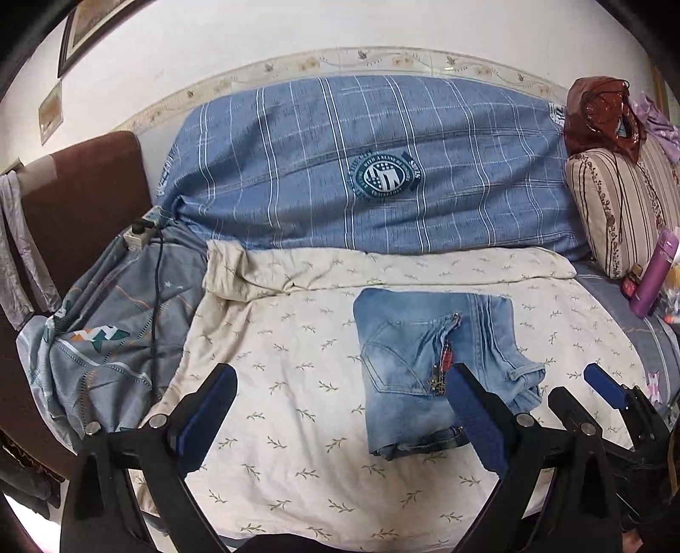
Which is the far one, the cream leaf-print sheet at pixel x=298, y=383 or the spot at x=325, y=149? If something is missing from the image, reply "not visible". The spot at x=325, y=149.
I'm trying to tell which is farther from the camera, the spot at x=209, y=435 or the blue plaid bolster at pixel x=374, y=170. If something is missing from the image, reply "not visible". The blue plaid bolster at pixel x=374, y=170.
